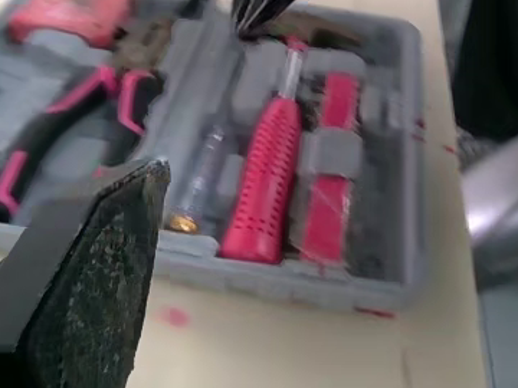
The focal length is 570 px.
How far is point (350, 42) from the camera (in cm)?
34.0
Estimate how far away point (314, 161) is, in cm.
25.6
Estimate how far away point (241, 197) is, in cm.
23.5
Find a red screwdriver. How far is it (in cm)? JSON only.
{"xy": [258, 220], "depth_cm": 22.7}
